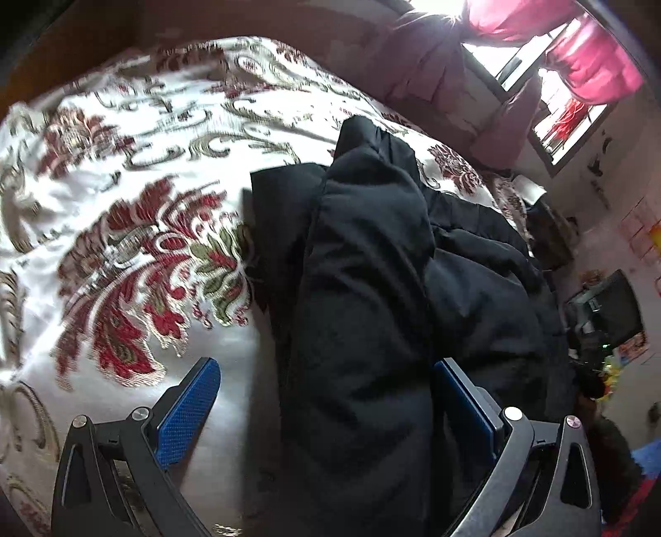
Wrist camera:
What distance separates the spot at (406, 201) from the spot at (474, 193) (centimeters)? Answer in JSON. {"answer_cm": 50}
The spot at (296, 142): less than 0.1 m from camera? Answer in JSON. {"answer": false}
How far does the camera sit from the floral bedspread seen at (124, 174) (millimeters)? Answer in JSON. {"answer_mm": 156}
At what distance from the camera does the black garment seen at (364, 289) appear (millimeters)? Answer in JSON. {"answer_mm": 106}
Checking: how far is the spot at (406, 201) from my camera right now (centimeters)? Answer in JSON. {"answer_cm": 13}
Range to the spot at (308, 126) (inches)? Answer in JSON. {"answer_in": 12}
